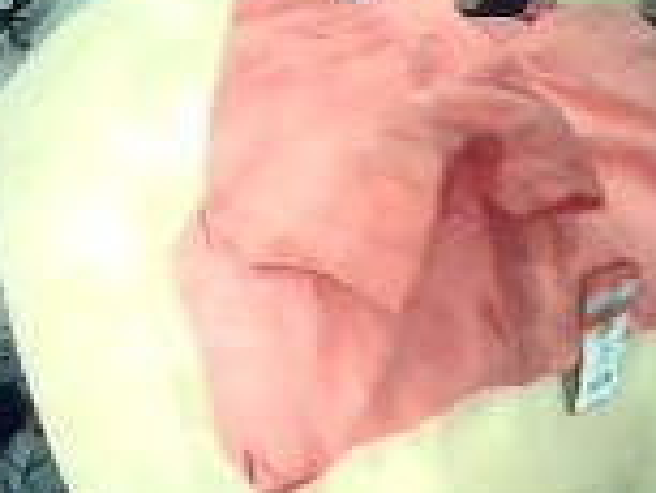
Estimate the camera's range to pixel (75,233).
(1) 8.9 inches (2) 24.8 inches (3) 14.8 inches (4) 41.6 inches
(1) 8.9 inches

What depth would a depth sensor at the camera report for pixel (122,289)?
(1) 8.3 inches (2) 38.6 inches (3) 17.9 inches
(1) 8.3 inches

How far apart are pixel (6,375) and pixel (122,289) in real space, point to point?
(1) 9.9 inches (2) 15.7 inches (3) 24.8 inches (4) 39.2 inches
(4) 39.2 inches

